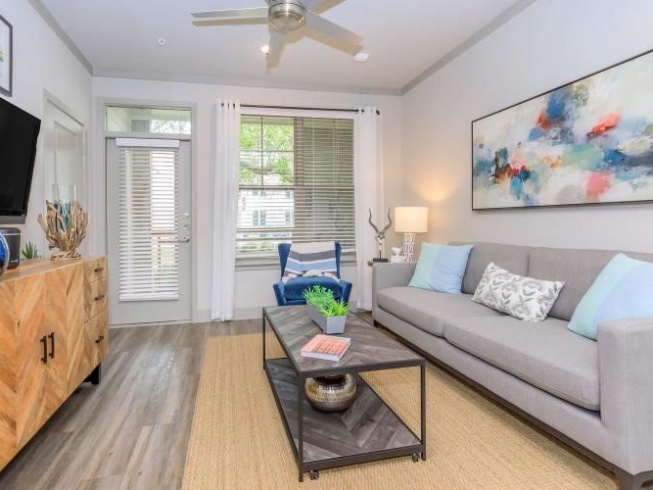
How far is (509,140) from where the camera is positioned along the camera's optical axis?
10.4 feet

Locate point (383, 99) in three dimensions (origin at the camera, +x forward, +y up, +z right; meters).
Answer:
(4.92, 1.86, 0.72)

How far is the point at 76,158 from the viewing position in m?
3.56

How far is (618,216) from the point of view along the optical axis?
94.9 inches

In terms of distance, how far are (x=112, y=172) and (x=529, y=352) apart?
13.6 ft

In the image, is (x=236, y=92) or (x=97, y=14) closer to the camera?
(x=97, y=14)

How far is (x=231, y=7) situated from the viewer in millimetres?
2891

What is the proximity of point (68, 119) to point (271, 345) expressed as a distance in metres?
2.76

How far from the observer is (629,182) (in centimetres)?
231

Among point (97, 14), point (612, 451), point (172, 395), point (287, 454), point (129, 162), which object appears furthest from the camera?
point (129, 162)

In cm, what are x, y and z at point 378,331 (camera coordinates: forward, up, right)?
(218, -49, 29)

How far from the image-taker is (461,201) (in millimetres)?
3857

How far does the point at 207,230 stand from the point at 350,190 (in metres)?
1.82

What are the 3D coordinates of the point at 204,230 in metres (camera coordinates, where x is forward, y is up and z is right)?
(4.27, 0.16, -1.40)

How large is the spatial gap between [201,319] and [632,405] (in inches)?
151

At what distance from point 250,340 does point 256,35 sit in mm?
2787

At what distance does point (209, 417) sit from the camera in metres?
2.12

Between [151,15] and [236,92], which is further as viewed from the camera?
[236,92]

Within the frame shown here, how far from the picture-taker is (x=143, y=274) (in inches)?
163

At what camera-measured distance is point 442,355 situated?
2.56 metres

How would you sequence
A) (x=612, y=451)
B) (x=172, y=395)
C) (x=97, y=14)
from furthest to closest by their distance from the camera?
(x=97, y=14) → (x=172, y=395) → (x=612, y=451)

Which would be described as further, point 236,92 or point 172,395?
point 236,92

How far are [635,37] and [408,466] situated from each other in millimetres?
2666
